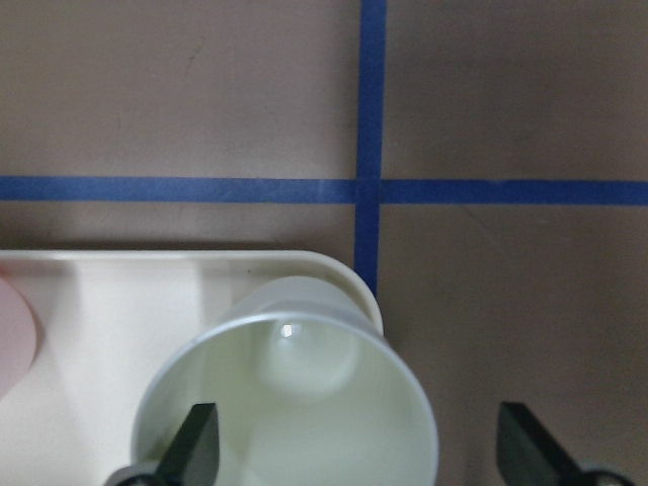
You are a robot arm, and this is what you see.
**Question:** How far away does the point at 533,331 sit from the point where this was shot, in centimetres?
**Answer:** 20.3 centimetres.

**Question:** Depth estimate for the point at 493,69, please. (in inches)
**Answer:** 7.3 inches.

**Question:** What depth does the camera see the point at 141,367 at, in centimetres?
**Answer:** 20.1 centimetres.

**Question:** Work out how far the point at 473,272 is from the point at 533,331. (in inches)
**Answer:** 1.5 inches.

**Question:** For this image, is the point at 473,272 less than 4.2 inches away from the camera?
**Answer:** No.

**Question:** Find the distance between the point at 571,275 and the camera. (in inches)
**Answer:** 7.8 inches.

